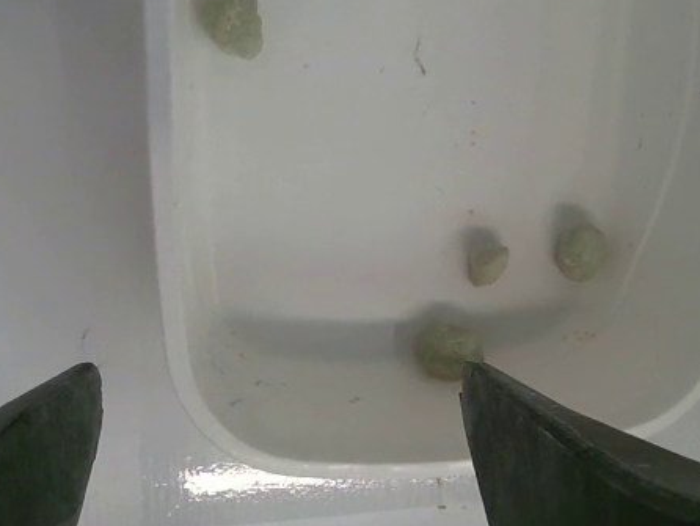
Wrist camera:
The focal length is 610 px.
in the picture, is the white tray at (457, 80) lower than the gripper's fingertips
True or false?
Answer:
false
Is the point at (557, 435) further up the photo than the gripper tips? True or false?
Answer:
false
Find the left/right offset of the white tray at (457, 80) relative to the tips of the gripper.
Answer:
91 millimeters to the right
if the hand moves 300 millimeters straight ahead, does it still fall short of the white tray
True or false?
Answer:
false
